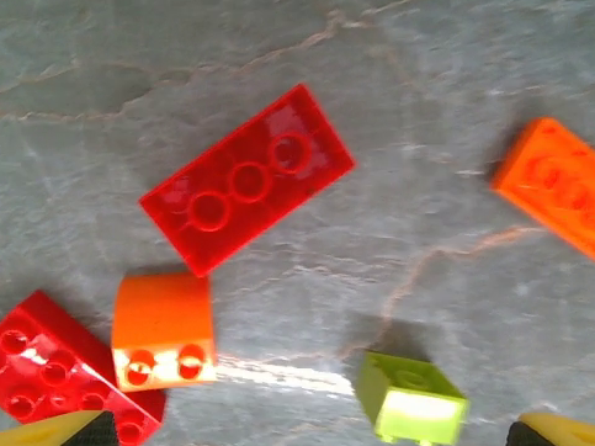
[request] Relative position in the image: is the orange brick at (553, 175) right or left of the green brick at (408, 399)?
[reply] right
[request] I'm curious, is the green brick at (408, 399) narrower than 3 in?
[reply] yep
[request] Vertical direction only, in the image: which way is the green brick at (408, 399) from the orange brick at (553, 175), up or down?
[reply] down
